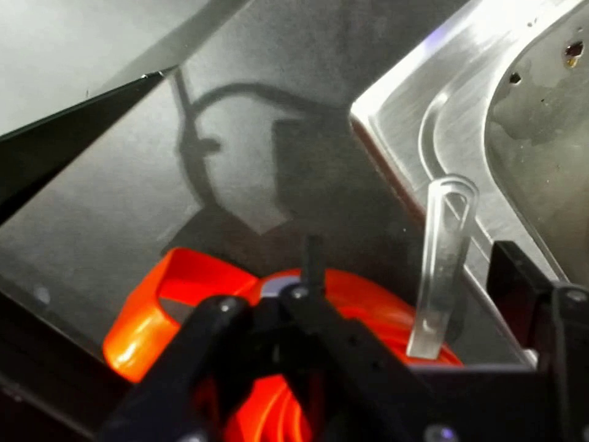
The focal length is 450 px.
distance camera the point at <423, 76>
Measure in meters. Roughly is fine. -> 0.20 meters
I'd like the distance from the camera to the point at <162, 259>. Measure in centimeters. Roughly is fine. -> 23 centimeters
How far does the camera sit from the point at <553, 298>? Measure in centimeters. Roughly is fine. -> 12 centimeters
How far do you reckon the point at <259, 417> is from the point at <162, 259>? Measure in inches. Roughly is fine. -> 4 inches
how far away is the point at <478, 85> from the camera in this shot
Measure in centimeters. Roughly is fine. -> 20 centimeters
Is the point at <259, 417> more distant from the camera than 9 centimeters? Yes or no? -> yes
